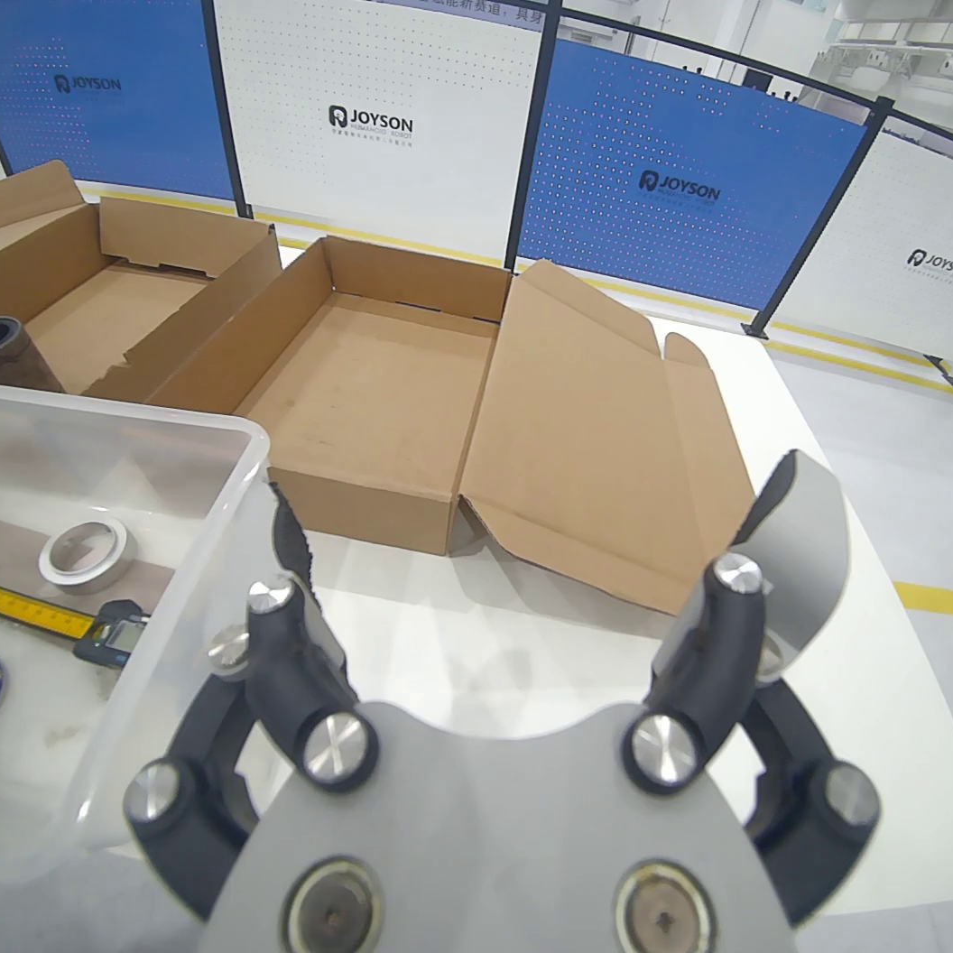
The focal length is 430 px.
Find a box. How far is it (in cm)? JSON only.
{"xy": [408, 385], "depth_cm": 41.6}
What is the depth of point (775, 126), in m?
1.774
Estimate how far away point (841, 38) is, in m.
2.232
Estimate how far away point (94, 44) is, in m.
1.721
